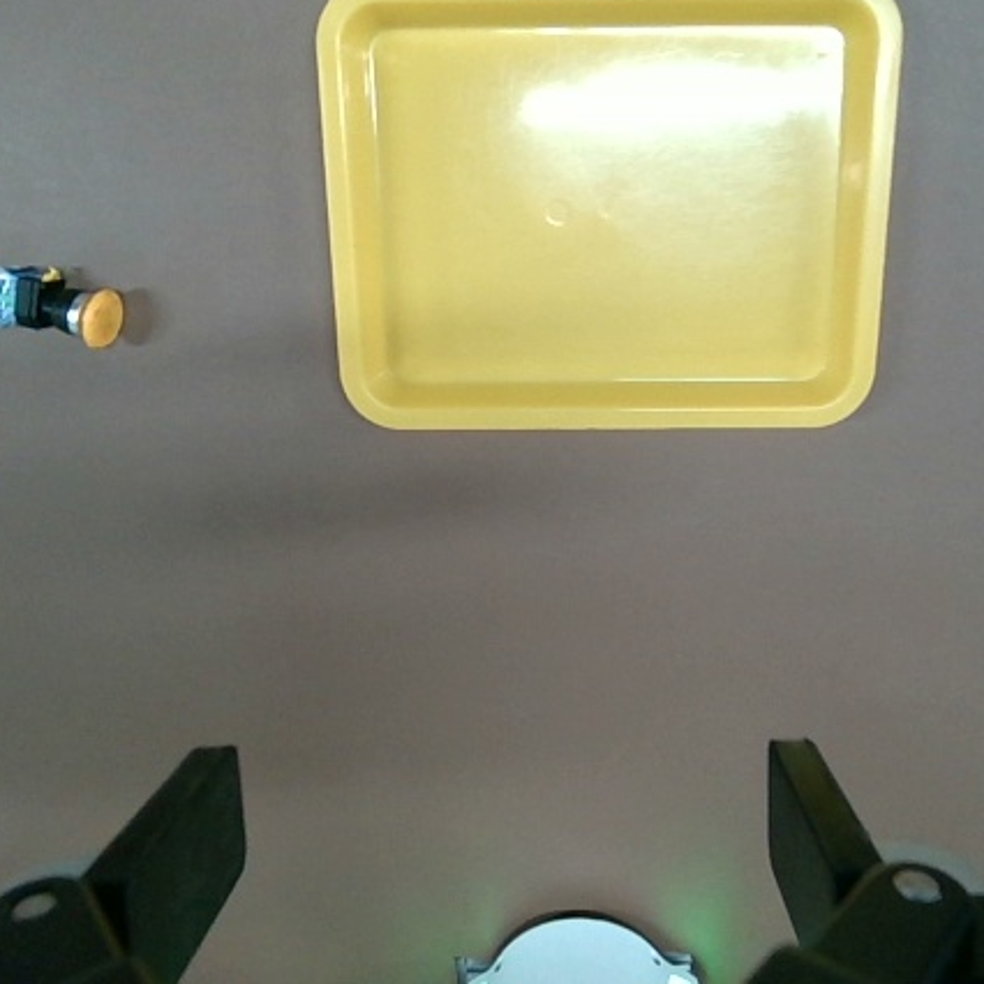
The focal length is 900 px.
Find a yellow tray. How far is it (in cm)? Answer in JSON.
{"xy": [608, 181], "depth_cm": 54.9}
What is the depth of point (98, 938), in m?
0.098
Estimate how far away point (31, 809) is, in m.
0.676
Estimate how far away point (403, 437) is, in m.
0.593
